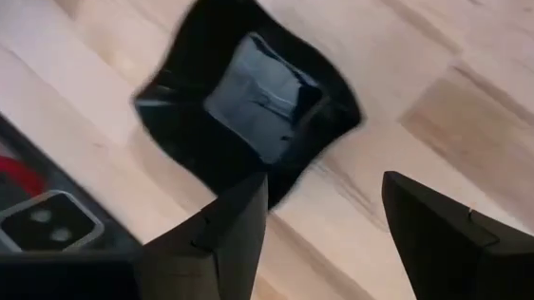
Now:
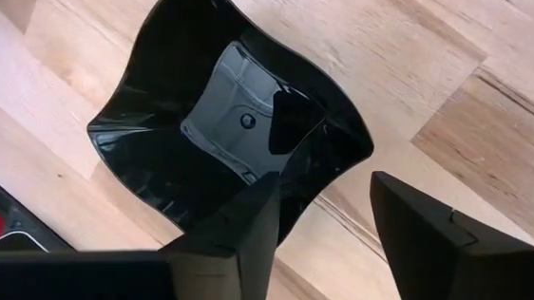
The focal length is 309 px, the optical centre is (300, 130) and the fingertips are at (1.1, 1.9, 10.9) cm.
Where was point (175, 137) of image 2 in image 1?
[199, 112]
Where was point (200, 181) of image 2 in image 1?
[219, 148]
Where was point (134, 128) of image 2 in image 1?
[169, 102]
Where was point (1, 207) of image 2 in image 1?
[46, 170]
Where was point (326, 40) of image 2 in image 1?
[331, 33]
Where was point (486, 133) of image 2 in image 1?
[460, 115]
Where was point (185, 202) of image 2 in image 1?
[208, 163]
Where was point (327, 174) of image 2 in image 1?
[321, 142]
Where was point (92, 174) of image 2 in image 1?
[126, 144]
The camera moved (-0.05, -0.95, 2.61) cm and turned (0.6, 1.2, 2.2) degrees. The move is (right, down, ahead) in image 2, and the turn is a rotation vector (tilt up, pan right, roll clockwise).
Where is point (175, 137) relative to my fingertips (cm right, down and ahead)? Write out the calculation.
In image 1: (199, 112)
Lens distortion: small
Corrected for the turn = (199, 112) rotated by (-0.6, -1.2, -2.2) degrees = (191, 119)
Shift in y = 119 − 137 = -18 px
Pixels from centre = 119 − 130 = -11 px
Depth = (focal length × move down − pixels from centre × move ahead) / shift = (309 × (-0.95) − (-11) × 2.61) / (-18) = (-293.55 − (-28.71)) / (-18) = -264.84 / (-18) = 14.7 cm
Right of the camera = (x − centre x) × depth / focal length = (175 − 300) × 14.7 / 309 = -5.9 cm
Down from the camera = (y − centre y) × depth / focal length = (137 − 130) × 14.7 / 309 = 0.3 cm
Offset = (right, down, depth) − fingertips = (-5.9, 0.3, 14.7) − (1.1, 1.9, 10.9) = (-7.0, -1.6, 3.8) cm
Would closing now pinch that exact spot? no
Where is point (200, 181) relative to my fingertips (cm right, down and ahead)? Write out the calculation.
In image 1: (219, 148)
Lens distortion: small
Corrected for the turn = (219, 148) rotated by (-0.6, -1.2, -2.2) degrees = (213, 155)
Shift in y = 155 − 181 = -26 px
Pixels from centre = 155 − 130 = 25 px
Depth = (focal length × move down − pixels from centre × move ahead) / shift = (309 × (-0.95) − 25 × 2.61) / (-26) = (-293.55 − 65.25) / (-26) = -358.8 / (-26) = 13.8 cm
Right of the camera = (x − centre x) × depth / focal length = (200 − 300) × 13.8 / 309 = -4.5 cm
Down from the camera = (y − centre y) × depth / focal length = (181 − 130) × 13.8 / 309 = 2.3 cm
Offset = (right, down, depth) − fingertips = (-4.5, 2.3, 13.8) − (1.1, 1.9, 10.9) = (-5.6, 0.4, 2.9) cm
Would closing now pinch that exact spot? no
